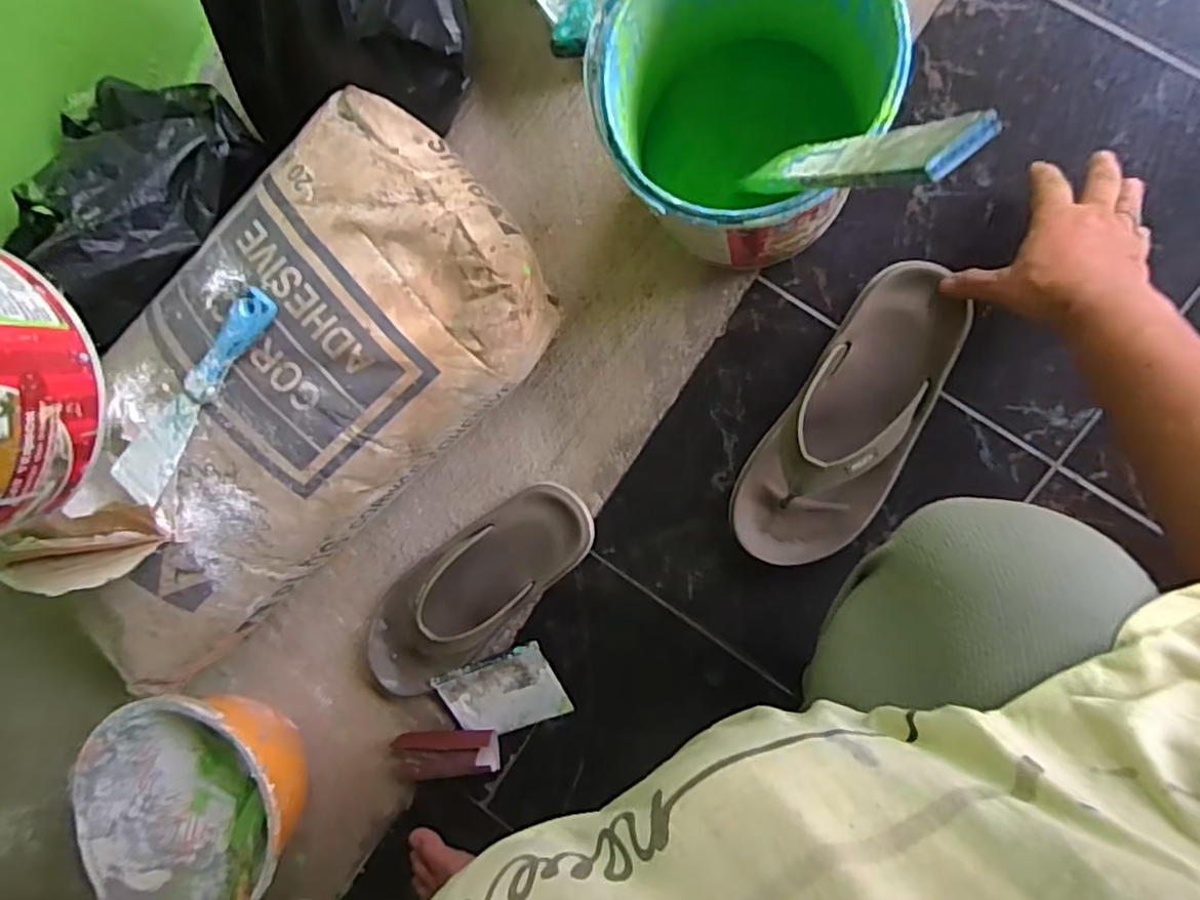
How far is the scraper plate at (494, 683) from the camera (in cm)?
65.8
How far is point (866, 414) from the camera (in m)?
0.531
